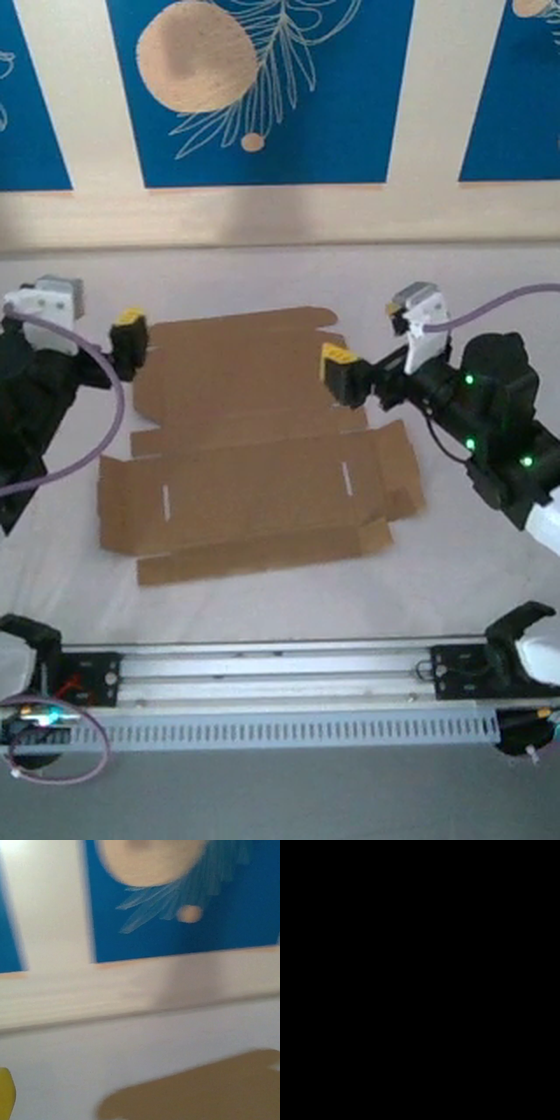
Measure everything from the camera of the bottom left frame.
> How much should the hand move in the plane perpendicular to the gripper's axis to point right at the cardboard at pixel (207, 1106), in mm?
right by 86 millimetres / down by 302 millimetres
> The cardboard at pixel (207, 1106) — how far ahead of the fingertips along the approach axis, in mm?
238 millimetres
